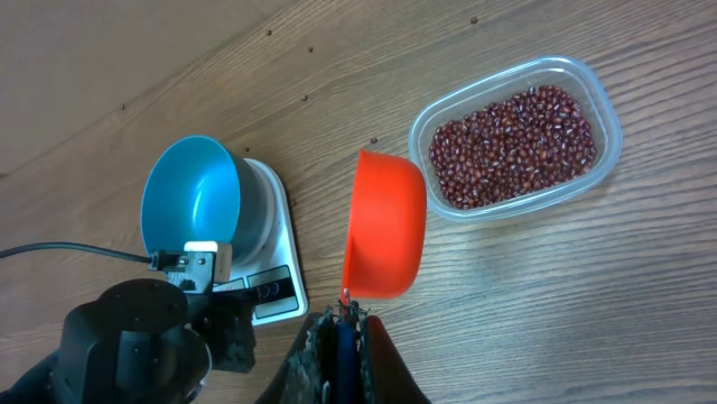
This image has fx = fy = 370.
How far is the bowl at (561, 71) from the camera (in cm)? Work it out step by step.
Real size ≈ 12.0 cm
Edge pixels: (490, 76), (540, 208)
Apparent size = √((540 - 490)² + (208 - 76)²) = 141 px
Depth = focal length · real size / apparent size = 370 · 12.0 / 141 = 31.5 cm
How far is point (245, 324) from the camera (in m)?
0.352
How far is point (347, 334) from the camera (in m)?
0.079
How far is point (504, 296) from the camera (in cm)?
34.9
